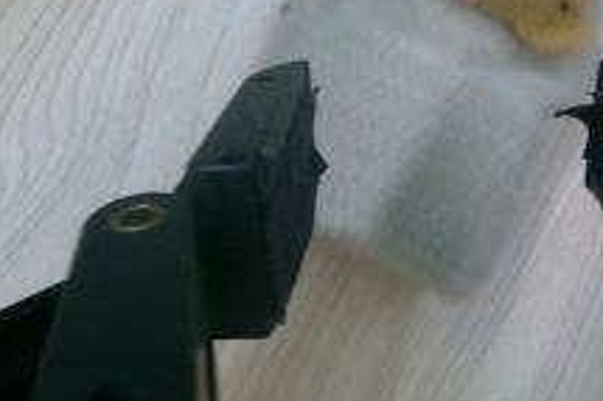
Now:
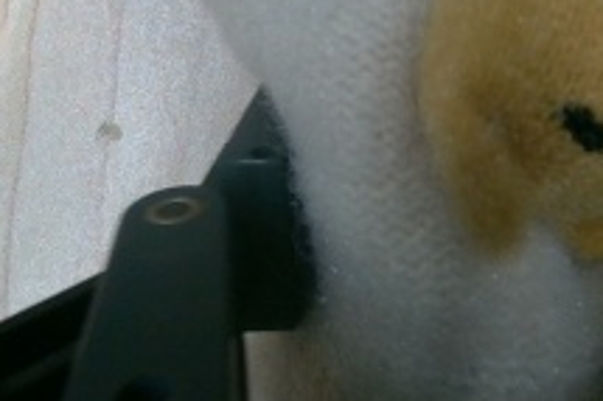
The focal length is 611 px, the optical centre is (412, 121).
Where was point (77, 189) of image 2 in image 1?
[261, 32]
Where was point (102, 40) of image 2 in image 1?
out of view
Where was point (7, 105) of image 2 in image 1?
out of view
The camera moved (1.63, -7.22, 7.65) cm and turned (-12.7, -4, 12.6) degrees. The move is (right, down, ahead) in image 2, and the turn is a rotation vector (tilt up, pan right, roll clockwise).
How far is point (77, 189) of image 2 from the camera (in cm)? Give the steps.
Match in image 1: (261, 32)
Lens distortion: small
Corrected for the turn = (261, 32) rotated by (12.7, 4, -12.6) degrees = (267, -77)
Disparity in y = -77 − 189 = -266 px
Pixels from centre = -77 − 121 = -198 px
Depth = (focal length × move down − pixels from centre × move ahead) ÷ disparity = (611 × (-7.22) − (-198) × 7.65) ÷ (-266) = (-4411.42 − (-1514.7)) ÷ (-266) = -2896.72 ÷ (-266) = 10.9 cm
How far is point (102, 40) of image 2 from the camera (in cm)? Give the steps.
Match in image 1: out of view, so can't triangulate
Depth ≈ 11.1 cm
